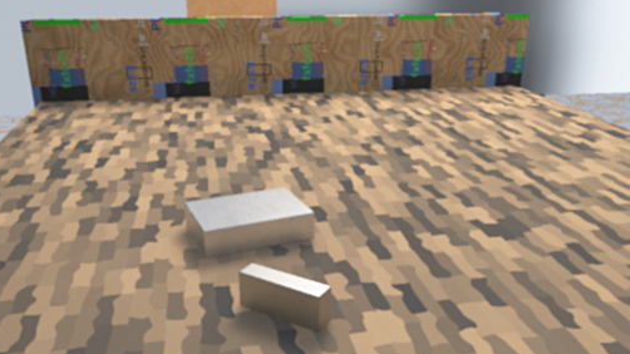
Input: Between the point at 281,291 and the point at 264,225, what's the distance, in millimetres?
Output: 130
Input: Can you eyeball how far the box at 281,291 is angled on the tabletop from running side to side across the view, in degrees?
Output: 30
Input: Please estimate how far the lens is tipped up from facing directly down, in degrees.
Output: 70
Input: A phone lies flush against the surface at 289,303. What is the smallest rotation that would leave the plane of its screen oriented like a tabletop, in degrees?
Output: 90
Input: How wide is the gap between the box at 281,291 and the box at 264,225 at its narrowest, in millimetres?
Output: 82
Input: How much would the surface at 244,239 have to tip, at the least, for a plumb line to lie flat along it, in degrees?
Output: 0
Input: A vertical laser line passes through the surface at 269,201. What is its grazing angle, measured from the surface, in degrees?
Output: 90
